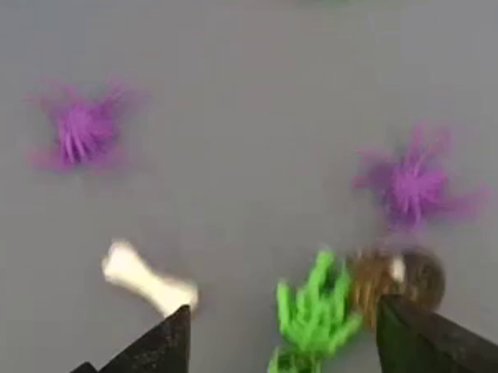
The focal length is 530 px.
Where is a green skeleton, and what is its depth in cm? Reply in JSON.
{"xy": [321, 326], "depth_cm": 12.3}
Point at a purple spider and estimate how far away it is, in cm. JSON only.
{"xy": [83, 117], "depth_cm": 14.8}
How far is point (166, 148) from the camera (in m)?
0.147
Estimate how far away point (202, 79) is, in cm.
15.3
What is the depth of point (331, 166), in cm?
14.3
